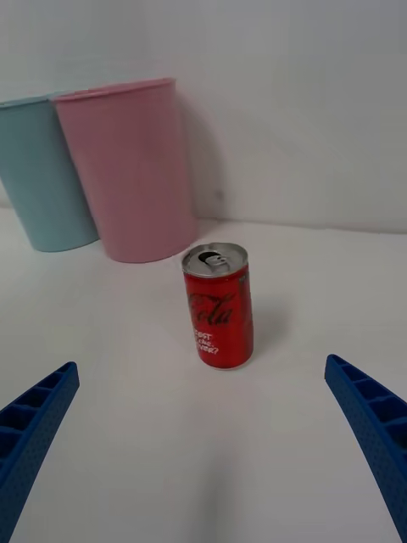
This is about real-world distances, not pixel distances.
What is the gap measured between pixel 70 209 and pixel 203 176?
21.8 centimetres

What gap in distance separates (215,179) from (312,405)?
0.39 m

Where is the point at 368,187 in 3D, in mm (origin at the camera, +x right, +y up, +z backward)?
(230, 117, -451)

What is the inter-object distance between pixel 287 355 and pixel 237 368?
4.6 centimetres

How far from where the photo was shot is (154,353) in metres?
0.33

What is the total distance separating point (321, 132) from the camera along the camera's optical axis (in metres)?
0.44

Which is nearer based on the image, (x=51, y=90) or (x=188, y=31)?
(x=188, y=31)

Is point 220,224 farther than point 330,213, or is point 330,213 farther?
point 220,224

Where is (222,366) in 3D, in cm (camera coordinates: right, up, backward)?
(2.0, -8.2, -29.4)

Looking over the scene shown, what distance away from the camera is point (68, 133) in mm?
409

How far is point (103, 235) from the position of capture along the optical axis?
0.49 meters

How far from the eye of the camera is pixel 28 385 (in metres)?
0.31

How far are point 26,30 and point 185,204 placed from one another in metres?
0.39

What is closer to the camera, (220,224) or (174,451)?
(174,451)

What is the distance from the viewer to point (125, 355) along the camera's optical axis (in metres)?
0.33

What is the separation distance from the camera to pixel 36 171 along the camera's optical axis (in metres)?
0.48

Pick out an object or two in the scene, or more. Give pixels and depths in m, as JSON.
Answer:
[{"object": "aluminum can", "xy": [217, 305], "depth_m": 0.256}]

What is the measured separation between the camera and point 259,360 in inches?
11.87
